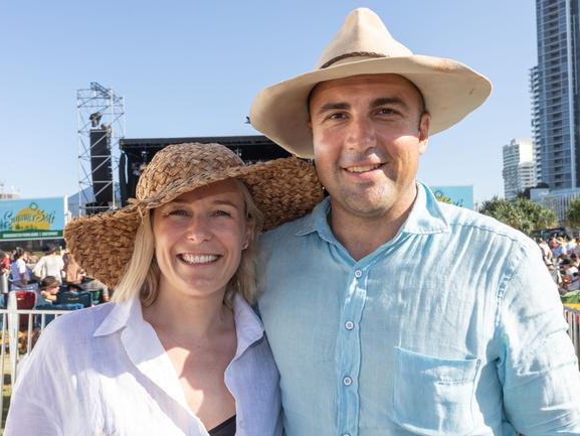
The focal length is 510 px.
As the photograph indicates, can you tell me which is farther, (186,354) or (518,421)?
(186,354)

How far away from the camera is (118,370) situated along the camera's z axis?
5.85ft

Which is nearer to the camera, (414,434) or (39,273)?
(414,434)

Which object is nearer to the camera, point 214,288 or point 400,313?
point 400,313

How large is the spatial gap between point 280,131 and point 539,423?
61.4 inches

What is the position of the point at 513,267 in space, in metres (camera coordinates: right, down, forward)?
(0.71, 0.16, 1.62)

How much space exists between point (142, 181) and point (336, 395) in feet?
3.63

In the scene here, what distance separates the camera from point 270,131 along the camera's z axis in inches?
94.2

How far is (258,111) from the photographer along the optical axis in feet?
7.42

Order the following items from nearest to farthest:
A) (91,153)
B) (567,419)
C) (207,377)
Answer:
(567,419) → (207,377) → (91,153)

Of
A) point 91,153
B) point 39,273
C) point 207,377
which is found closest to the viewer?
point 207,377

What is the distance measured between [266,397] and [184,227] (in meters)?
0.71

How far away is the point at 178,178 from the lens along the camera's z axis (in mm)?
1940

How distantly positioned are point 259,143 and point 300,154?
23.8 ft

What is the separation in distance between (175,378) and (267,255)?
0.60m

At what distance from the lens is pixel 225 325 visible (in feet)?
7.06

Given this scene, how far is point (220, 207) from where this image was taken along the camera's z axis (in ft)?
6.62

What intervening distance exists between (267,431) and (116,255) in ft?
3.35

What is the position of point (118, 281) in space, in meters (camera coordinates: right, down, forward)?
(-0.80, 0.30, 2.41)

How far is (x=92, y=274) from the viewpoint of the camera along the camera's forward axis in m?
2.39

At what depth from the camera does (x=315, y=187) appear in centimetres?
235

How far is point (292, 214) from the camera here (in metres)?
2.42

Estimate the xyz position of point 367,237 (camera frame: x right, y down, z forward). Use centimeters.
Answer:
(28, 7, 186)
